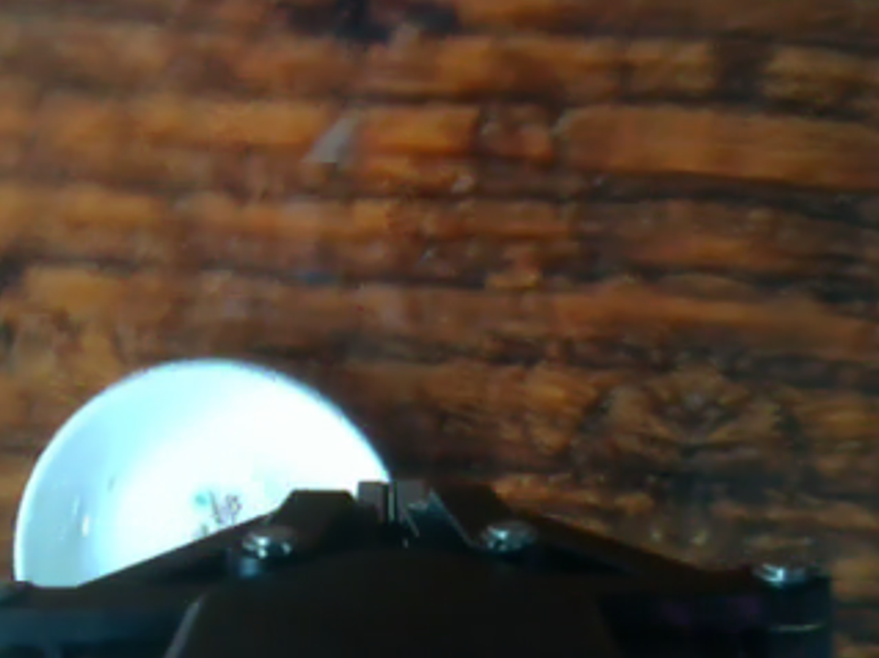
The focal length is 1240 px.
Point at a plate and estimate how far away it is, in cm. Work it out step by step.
Position in the image: (177, 458)
Endpoints: (21, 508), (329, 403)
Apparent size = √((329 - 21)² + (508 - 403)²) = 325 px
Real size ≈ 8.6 cm
Distance from the camera = focal length × real size / apparent size = 1240 × 8.6 / 325 = 32.8 cm
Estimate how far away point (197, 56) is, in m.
0.322
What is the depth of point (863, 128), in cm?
32.0
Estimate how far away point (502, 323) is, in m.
0.332
